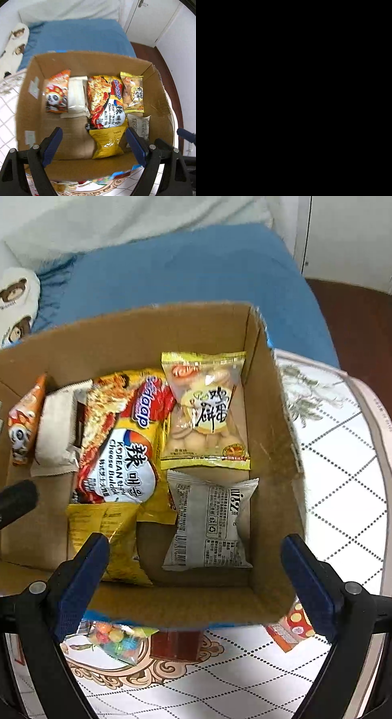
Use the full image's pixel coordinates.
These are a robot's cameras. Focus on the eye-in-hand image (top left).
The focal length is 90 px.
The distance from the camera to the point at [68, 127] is 21.1 cm.
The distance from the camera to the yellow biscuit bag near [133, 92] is 24.6 cm.
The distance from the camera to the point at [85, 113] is 22.3 cm.
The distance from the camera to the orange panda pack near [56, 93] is 19.8 cm.
